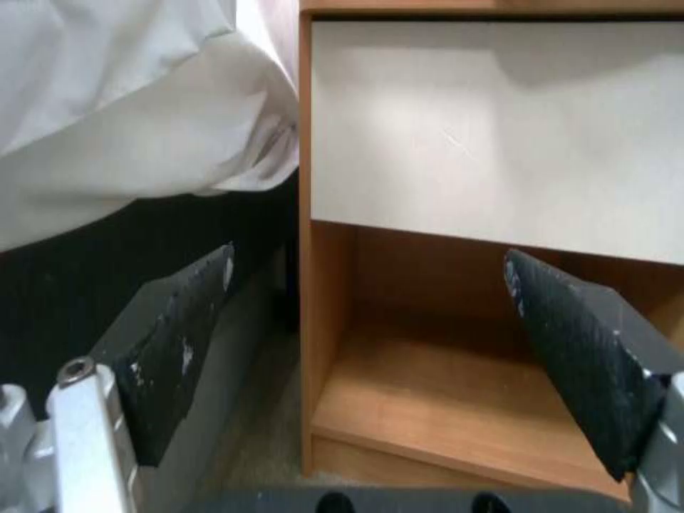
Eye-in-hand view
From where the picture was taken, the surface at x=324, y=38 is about 30.3 cm away.
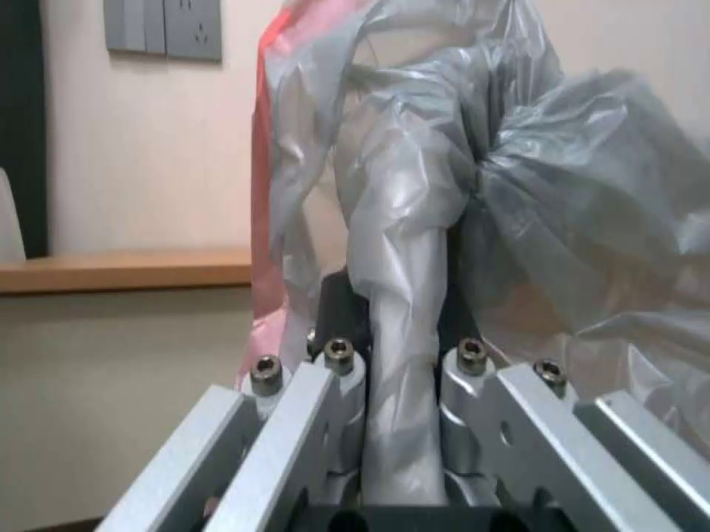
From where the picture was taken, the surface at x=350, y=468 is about 9.7 cm away.
